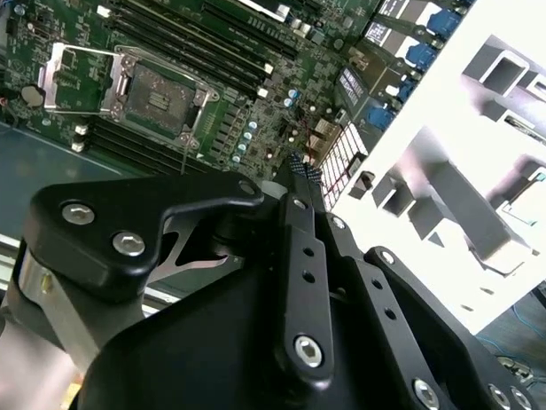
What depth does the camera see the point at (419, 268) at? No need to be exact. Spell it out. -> nineteen inches
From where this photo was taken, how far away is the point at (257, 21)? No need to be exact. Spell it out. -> twelve inches
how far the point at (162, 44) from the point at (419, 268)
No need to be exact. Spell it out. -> sixteen inches
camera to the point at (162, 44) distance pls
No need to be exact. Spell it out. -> twelve inches
